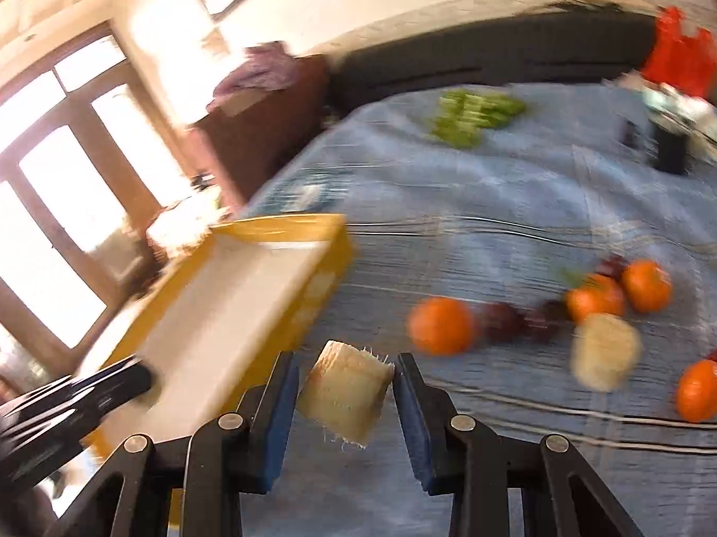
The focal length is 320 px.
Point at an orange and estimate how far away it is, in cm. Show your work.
Pixel: (442, 327)
Opposite edges: (441, 297), (441, 355)
Size in pixels = 355 - 297 = 58 px
Real size ~ 3.7 cm
Distance = focal length * real size / size in pixels = 320 * 3.7 / 58 = 20.4 cm
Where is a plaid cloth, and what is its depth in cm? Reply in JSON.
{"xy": [485, 223], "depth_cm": 26.8}
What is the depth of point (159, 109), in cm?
266.0
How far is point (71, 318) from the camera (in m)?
2.20
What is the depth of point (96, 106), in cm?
211.6
